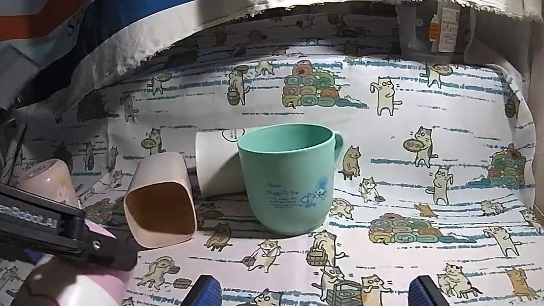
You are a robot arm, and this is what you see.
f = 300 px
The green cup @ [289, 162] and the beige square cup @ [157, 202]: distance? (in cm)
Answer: roughly 18.0 centimetres
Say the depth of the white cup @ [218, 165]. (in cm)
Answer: roughly 31.7 centimetres
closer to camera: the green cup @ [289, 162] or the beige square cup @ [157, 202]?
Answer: the green cup
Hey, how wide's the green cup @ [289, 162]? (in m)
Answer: roughly 0.081 metres
